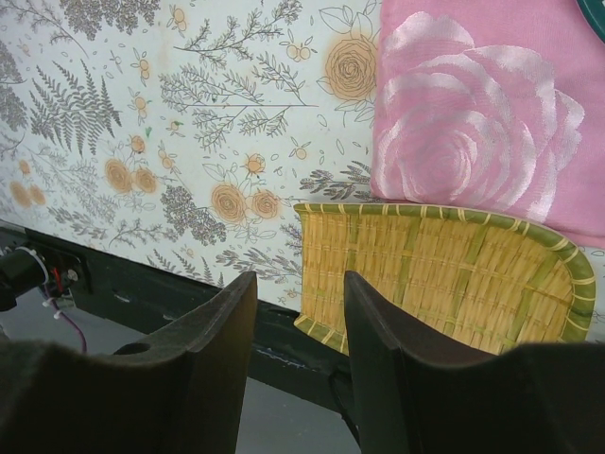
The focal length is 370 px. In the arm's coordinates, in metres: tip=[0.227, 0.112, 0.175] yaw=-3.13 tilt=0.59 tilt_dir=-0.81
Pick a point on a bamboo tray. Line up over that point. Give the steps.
Bamboo tray: at (496, 281)
Where the gripper would land: (382, 182)
Offset right in the picture ≈ 0.088 m
Offset up in the picture ≈ -0.072 m
Picture right, in the arm's axes = (cos(yaw), sin(yaw)) = (cos(-3.13), sin(-3.13)) = (-1.000, -0.012)
Picture up, in the arm's axes = (-sin(yaw), cos(yaw)) = (0.012, -1.000)
Move = offset right · picture right + offset up · picture up = 0.088 · (-1.000, -0.012) + (-0.072) · (0.012, -1.000) = (-0.089, 0.071) m
Goal = tip + move = (0.227, 0.112) + (-0.089, 0.071) = (0.138, 0.183) m
Distance to move = √((-0.089)² + 0.071²) = 0.114 m
Lined up to begin with (within 0.02 m)? 0.114 ≥ 0.02, so no
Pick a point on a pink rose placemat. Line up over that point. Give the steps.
Pink rose placemat: at (490, 104)
Where the gripper would land: (382, 182)
Offset right in the picture ≈ 0.059 m
Offset up in the picture ≈ 0.053 m
Picture right, in the arm's axes = (cos(yaw), sin(yaw)) = (cos(-3.13), sin(-3.13)) = (-1.000, -0.012)
Picture up, in the arm's axes = (-sin(yaw), cos(yaw)) = (0.012, -1.000)
Move = offset right · picture right + offset up · picture up = 0.059 · (-1.000, -0.012) + 0.053 · (0.012, -1.000) = (-0.058, -0.054) m
Goal = tip + move = (0.227, 0.112) + (-0.058, -0.054) = (0.169, 0.058) m
Distance to move = √((-0.058)² + (-0.054)²) = 0.079 m
Lined up to begin with (within 0.02 m)? 0.079 ≥ 0.02, so no
